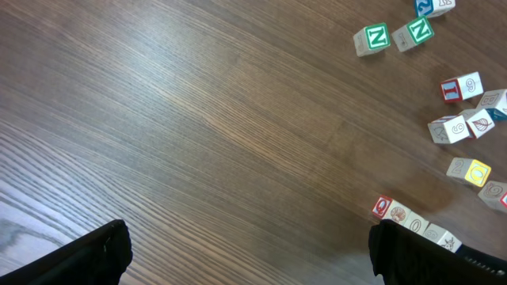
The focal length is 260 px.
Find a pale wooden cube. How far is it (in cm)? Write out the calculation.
Location: (447, 127)
Opposite edges: (444, 116), (453, 142)
Size in the image = √((453 − 444)² + (142 − 116)²) = 28 px
Actual size ≈ 3.6 cm
Distance from the camera = focal length × actual size / size in the image = 260 × 3.6 / 28 = 33.4 cm
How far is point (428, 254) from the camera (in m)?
0.068
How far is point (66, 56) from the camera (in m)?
0.319
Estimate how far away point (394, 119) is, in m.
0.358
